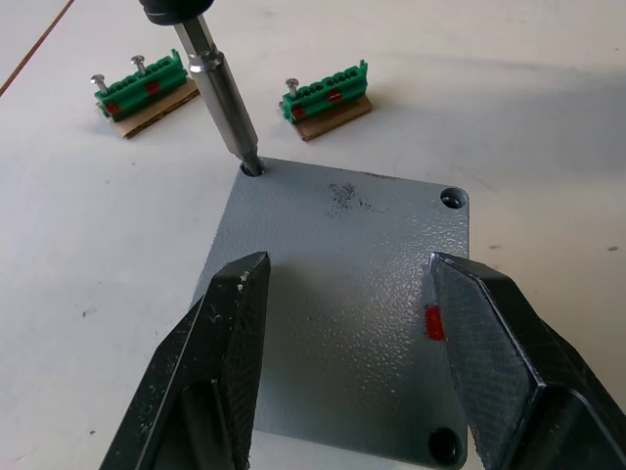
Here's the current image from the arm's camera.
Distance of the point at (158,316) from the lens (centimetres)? Roughly 15.4 cm.
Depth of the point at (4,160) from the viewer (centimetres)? Roughly 19.1 cm.
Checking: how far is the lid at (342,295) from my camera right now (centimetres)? Roughly 9.7 cm.
